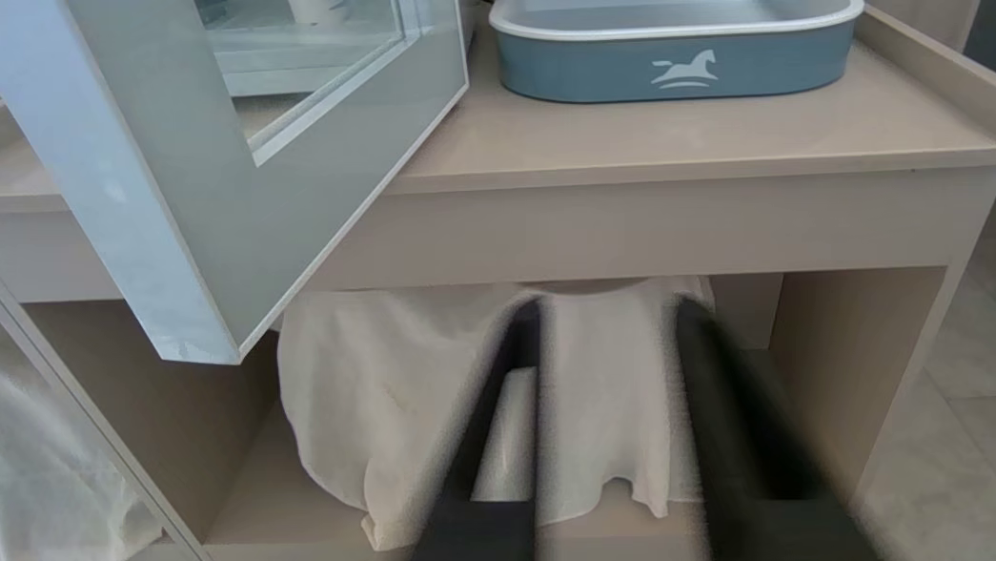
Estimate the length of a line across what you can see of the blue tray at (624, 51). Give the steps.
Physical span ≈ 31.7 cm
Edges: (499, 51), (848, 51)
Span in pixels = 848 - 499 = 349 px
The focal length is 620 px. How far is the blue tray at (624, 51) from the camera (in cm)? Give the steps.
Distance = focal length * physical span / span in pixels = 620 * 31.7 / 349 = 56.3 cm
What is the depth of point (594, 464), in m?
0.786
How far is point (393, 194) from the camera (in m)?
0.474
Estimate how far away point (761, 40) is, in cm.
52.5
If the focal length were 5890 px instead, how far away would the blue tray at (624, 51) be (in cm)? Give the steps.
Distance = focal length * physical span / span in pixels = 5890 * 31.7 / 349 = 535.0 cm
